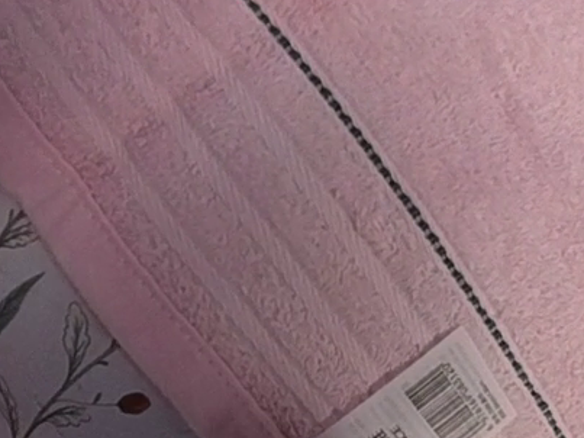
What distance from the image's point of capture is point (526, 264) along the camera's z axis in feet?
0.367

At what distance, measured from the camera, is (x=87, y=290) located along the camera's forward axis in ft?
0.358

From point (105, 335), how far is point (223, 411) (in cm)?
3.3

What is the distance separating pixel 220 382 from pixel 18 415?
0.188ft

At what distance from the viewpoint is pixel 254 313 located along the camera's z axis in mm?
110

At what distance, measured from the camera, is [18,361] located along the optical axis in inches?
4.29

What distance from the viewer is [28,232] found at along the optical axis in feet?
0.355

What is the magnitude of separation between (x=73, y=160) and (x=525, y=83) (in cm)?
11.0

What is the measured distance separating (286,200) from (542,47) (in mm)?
76

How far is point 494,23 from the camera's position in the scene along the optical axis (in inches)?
4.31

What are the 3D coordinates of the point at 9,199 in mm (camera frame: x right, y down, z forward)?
(-69, -6, 108)

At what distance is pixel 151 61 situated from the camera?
10.8cm

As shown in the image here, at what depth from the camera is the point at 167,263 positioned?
0.109 metres

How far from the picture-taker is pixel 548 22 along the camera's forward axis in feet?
0.360

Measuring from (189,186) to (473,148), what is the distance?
66 mm

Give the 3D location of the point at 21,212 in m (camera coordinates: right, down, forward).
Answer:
(-0.066, -0.002, 0.108)

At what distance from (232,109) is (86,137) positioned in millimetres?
35

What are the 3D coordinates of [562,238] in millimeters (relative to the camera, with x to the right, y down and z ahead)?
(68, 4, 112)
